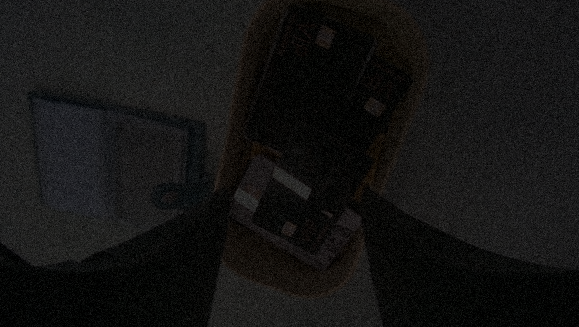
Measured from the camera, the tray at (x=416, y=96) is 6 inches away.
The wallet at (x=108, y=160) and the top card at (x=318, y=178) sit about 7 inches from each other.
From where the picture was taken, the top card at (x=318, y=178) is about 8 inches away.
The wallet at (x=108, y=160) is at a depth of 10 inches.
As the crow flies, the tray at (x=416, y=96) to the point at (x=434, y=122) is 2 inches.
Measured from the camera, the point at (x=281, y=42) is 7 inches away.
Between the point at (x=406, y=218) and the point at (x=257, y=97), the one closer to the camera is the point at (x=406, y=218).
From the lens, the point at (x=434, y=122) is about 8 inches away.
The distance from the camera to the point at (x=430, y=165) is 8 inches.
